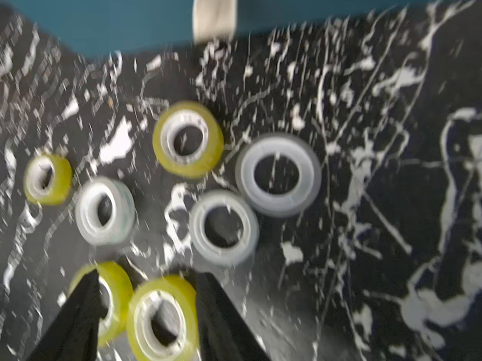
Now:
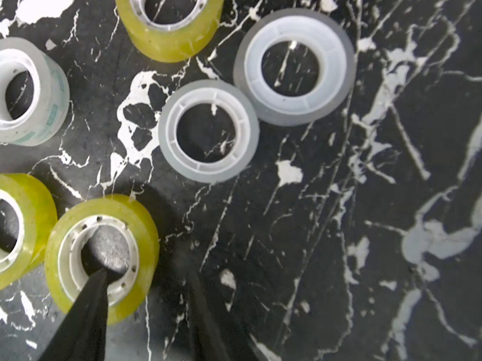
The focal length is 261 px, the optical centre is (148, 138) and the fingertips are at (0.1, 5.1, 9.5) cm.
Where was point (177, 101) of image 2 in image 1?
[200, 207]
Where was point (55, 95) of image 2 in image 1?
[125, 209]
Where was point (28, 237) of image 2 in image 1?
[116, 308]
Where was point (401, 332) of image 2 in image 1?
out of view
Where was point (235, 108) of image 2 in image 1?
[239, 208]
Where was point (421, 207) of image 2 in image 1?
[411, 277]
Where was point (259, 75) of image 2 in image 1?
[253, 182]
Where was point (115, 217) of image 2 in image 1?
[168, 293]
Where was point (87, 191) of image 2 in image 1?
[151, 273]
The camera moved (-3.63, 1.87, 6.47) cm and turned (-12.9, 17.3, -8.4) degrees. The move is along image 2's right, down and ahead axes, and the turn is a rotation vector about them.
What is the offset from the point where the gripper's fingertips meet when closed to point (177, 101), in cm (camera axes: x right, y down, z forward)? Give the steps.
Match in image 1: (200, 207)
Lens distortion: small
Without the rotation = (200, 207) rotated by (12.9, -17.3, 8.4) degrees = (114, 147)
Shift in x = 114 - 177 = -63 px
Pixels from centre = 114 - 148 = -34 px
Depth = (focal length × move right - pixels from centre × move ahead) / shift = (261 × (-3.63) - (-34) × 6.47) / (-63) = (-947.43 - (-219.98)) / (-63) = -727.45 / (-63) = 11.5 cm
Right of the camera = (x - centre x) × depth / focal length = (177 - 148) × 11.5 / 261 = 1.3 cm
Down from the camera = (y - centre y) × depth / focal length = (101 - 138) × 11.5 / 261 = -1.6 cm
From the fingertips = (right, down, depth) - fingertips = (1.3, -1.6, 11.5) - (0.1, 5.1, 9.5) = (1.2, -6.7, 2.0) cm
If I closed now, would that point be between the fingertips? no
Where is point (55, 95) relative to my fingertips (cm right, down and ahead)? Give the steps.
Match in image 1: (125, 209)
Lens distortion: small, but non-square pixels can throw off triangulation
Depth by eye ≈ 12.4 cm
Right of the camera = (x - centre x) × depth / focal length = (55 - 148) × 12.4 / 261 = -4.4 cm
Down from the camera = (y - centre y) × depth / focal length = (95 - 138) × 12.4 / 261 = -2.0 cm
From the fingertips = (right, down, depth) - fingertips = (-4.4, -2.0, 12.4) - (0.1, 5.1, 9.5) = (-4.5, -7.1, 2.9) cm
If I closed now, would that point be between the fingertips? no
